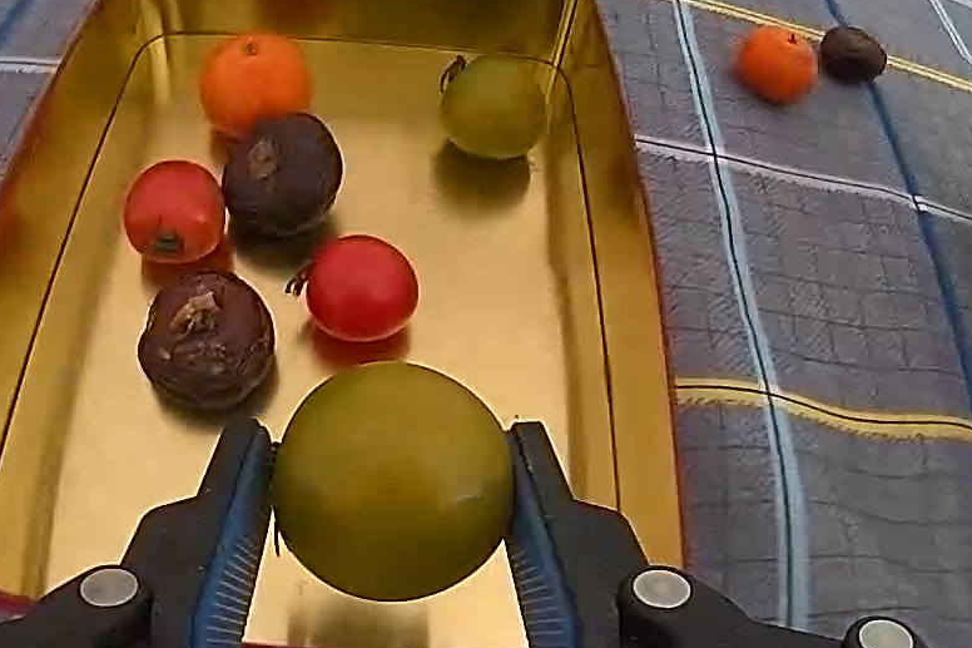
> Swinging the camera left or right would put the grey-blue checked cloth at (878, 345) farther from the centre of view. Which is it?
left
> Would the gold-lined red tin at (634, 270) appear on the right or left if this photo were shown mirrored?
left
